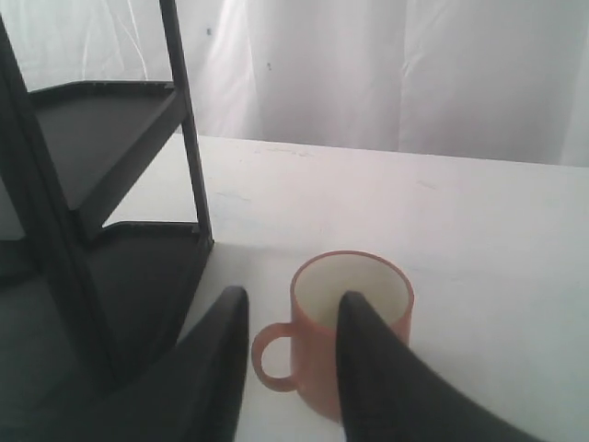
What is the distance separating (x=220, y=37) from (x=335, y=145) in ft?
0.869

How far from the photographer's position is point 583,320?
1.295 feet

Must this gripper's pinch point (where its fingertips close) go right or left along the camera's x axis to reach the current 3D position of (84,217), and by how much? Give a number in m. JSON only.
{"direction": "left", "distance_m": 0.107}

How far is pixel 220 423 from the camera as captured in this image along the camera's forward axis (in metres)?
0.081

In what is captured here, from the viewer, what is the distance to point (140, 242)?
0.482 meters

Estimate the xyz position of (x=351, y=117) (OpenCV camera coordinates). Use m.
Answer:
(0.097, -0.142, 0.764)

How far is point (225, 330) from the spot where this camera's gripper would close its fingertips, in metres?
0.032

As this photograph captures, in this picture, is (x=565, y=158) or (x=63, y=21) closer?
(x=565, y=158)

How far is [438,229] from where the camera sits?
511mm

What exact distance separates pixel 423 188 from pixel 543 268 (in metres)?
0.179

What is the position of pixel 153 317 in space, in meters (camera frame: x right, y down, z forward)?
(-0.122, 0.100, 0.395)

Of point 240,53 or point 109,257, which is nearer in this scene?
point 109,257

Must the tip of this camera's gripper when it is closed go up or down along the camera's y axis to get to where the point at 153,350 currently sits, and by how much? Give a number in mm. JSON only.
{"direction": "down", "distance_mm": 81}

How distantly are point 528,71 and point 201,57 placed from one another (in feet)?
1.696

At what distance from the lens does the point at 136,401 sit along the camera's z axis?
6.6 centimetres

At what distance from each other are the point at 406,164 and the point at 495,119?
180 mm

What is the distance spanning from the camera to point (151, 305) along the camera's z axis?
40.6 centimetres

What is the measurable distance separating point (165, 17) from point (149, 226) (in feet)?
0.717

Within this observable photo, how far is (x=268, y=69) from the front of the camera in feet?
2.470

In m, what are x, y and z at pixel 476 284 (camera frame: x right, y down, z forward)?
(0.174, 0.078, 0.435)

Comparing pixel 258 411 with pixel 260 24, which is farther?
pixel 260 24

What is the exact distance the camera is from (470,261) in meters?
0.464

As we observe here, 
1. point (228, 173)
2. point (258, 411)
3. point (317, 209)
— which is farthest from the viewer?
point (228, 173)

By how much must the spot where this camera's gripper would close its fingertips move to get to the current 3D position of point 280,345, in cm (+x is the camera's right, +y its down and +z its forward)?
(-1.1, 8.8, 25.8)

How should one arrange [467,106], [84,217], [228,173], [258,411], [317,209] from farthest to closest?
[467,106] > [228,173] > [317,209] > [258,411] > [84,217]

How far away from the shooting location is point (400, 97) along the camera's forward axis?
2.370ft

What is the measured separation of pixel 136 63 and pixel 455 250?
0.683 metres
